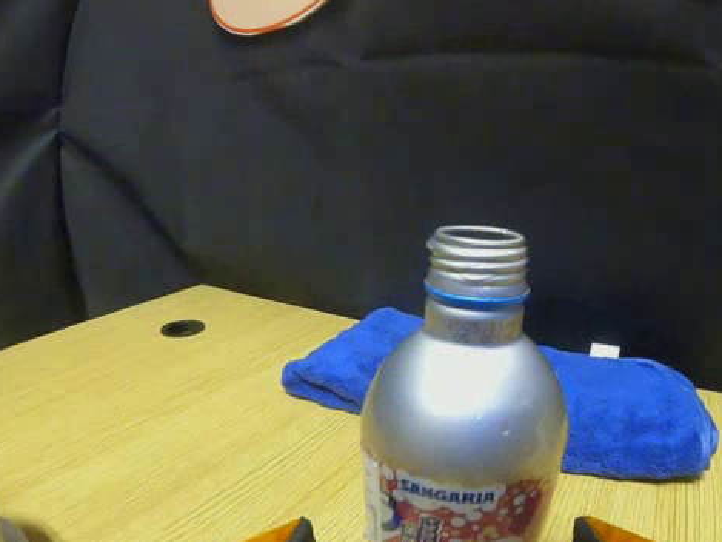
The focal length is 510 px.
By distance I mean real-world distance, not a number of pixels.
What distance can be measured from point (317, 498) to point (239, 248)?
0.326 metres

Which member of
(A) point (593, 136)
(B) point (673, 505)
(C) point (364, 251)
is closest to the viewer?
(B) point (673, 505)

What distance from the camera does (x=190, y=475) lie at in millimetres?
296

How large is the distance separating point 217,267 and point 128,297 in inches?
7.72

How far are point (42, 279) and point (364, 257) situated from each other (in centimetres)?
54.1

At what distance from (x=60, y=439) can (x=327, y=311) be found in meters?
0.290

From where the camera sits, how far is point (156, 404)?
1.259 feet

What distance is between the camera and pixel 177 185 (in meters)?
0.531

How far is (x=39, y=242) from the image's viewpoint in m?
0.630

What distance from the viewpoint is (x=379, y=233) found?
1.368 feet

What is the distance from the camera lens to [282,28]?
385 millimetres

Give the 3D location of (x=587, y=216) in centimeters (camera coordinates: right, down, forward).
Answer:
(15.0, -4.5, 30.4)

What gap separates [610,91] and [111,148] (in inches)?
21.65

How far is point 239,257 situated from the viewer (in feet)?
1.722

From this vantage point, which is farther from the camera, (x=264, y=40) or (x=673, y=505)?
(x=264, y=40)

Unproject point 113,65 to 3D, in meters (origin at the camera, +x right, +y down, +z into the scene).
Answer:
(-0.313, -0.290, 0.502)

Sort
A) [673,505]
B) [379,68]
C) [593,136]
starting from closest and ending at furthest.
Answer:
[673,505] < [593,136] < [379,68]

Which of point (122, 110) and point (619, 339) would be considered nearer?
point (619, 339)

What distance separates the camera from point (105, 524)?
9.63 inches

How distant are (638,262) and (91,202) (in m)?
0.641

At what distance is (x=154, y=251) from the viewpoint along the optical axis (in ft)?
1.922

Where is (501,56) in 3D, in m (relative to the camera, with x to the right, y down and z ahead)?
(0.088, -0.168, 0.295)

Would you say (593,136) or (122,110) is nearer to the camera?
(593,136)
